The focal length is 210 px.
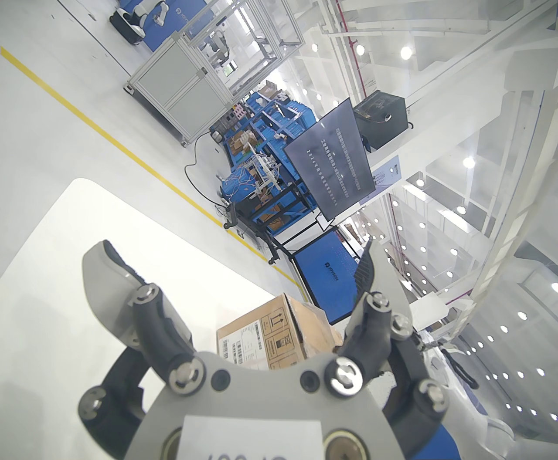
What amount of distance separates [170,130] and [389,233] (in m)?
6.017

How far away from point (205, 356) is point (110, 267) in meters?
0.053

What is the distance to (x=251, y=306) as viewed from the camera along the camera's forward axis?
587 millimetres

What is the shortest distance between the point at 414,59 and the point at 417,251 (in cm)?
491.4

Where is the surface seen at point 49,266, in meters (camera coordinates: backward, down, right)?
(-0.229, 0.038, -0.255)

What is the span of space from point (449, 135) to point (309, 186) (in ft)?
8.665

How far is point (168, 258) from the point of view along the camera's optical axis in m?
0.412

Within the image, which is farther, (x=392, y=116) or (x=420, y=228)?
(x=420, y=228)

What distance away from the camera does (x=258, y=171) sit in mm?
3060

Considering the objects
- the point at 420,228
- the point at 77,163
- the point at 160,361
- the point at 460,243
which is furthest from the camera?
the point at 420,228

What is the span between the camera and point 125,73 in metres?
2.545

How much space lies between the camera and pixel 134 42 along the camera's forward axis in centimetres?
319.9

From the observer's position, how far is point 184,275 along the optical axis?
427 mm

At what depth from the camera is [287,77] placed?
537.4 cm

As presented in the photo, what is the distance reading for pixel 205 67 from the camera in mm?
2449

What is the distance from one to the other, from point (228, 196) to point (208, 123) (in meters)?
1.048

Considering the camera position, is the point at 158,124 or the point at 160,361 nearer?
the point at 160,361

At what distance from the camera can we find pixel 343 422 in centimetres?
5.2

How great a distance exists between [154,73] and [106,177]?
1.843m

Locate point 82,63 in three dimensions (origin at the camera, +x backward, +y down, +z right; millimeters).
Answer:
(-1765, -1604, -1734)

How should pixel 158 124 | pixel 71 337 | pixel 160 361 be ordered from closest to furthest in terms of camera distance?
pixel 160 361, pixel 71 337, pixel 158 124

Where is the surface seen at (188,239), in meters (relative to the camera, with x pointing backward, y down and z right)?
(-1.693, 0.046, -0.634)

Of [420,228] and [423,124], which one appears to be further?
[420,228]
